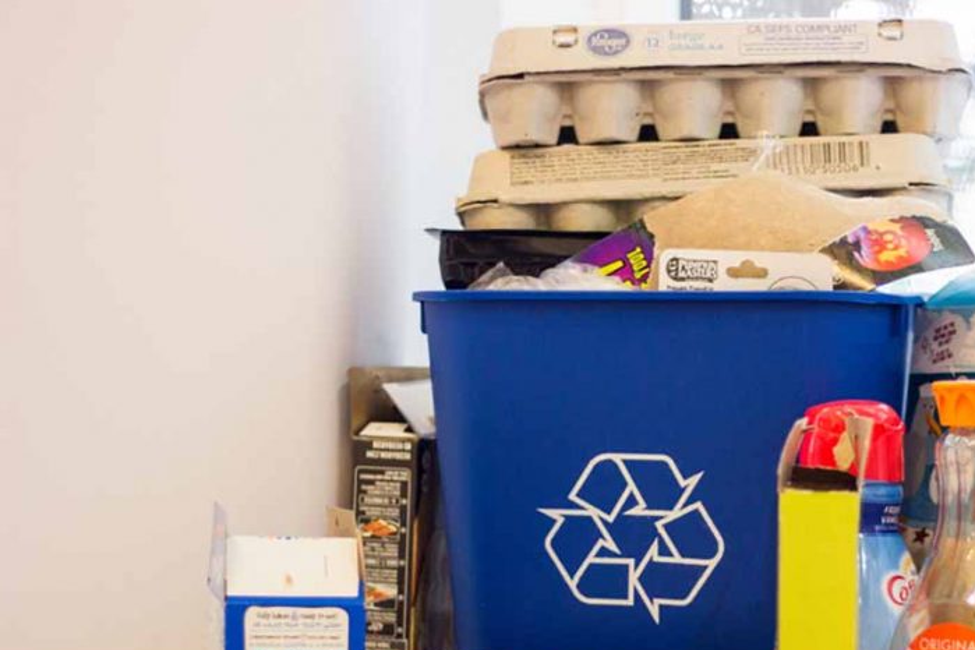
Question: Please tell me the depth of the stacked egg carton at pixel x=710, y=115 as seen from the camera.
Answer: 1.76 meters.

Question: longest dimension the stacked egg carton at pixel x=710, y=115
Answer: 0.31 meters.

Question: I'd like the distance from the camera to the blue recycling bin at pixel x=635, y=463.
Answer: 1.60 meters.

